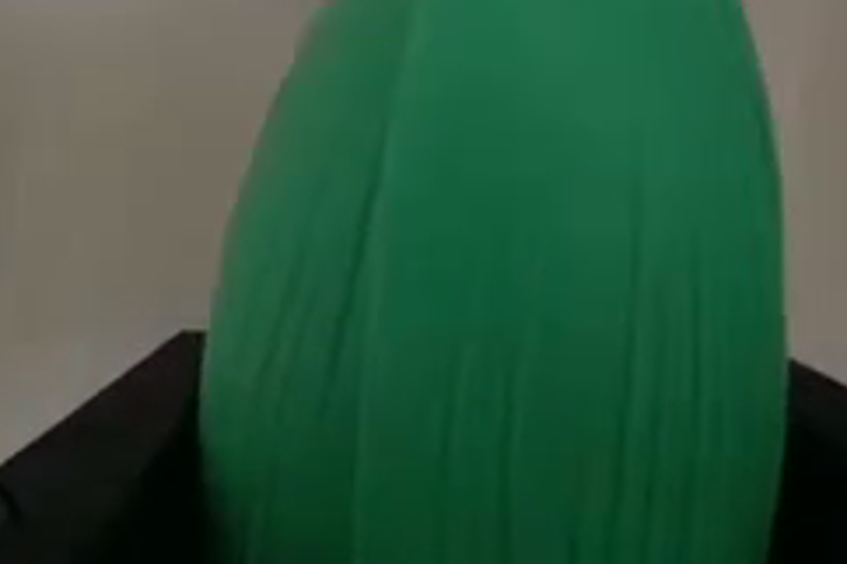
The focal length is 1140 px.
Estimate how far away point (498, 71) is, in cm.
7.3
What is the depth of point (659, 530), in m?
0.075
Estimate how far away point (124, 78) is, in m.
0.193
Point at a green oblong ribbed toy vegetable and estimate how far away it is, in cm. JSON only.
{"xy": [495, 369], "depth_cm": 7.3}
